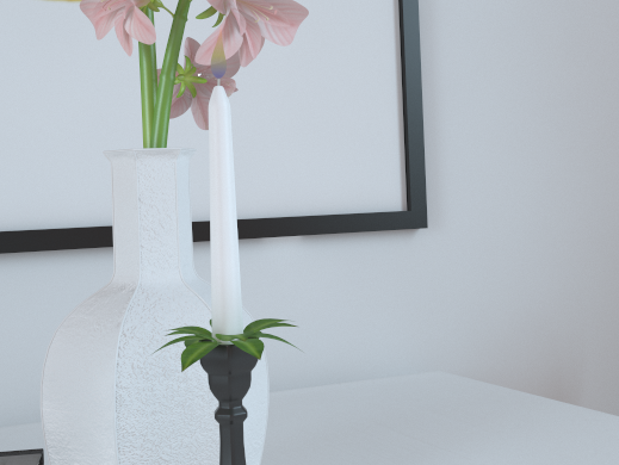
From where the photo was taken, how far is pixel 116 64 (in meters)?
1.07

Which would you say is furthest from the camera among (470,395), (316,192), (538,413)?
(316,192)

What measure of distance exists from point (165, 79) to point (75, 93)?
396 millimetres

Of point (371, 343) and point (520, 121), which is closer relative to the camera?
point (371, 343)

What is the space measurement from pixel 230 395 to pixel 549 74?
34.6 inches

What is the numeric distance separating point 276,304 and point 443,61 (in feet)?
1.15

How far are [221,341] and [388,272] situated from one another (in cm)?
68

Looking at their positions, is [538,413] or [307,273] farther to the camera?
[307,273]

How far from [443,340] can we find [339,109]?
30cm

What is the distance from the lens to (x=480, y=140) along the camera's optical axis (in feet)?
4.15

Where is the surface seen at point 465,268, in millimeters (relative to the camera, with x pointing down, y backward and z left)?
(43, -1258, -186)

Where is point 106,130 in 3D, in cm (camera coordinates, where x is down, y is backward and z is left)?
(-10, -106, 20)

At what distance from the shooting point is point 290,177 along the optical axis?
115 centimetres

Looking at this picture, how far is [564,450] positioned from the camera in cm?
83

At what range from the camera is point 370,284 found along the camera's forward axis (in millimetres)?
1205

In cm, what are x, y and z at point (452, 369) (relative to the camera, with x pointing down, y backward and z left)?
(16, -125, -17)

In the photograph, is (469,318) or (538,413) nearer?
(538,413)

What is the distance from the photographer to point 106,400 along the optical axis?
63 cm

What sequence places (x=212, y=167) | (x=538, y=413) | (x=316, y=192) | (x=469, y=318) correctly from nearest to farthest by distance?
(x=212, y=167) → (x=538, y=413) → (x=316, y=192) → (x=469, y=318)

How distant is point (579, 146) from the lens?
1327mm

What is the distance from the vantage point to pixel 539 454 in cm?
82

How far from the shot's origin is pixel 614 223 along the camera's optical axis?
4.44 feet

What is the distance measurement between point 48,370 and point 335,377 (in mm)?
556
